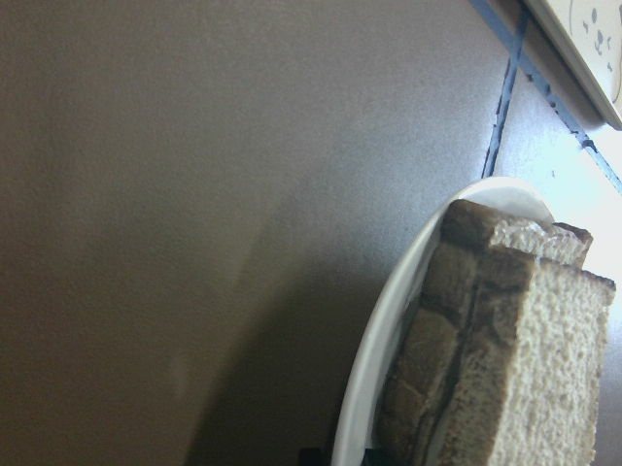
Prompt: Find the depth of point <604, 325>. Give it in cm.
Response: 16.4

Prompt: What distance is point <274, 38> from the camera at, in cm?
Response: 14.4

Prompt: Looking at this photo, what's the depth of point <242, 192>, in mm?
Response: 141

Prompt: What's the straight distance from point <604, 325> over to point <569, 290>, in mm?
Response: 30

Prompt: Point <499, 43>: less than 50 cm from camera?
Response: yes

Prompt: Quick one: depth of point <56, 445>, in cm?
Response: 11.2

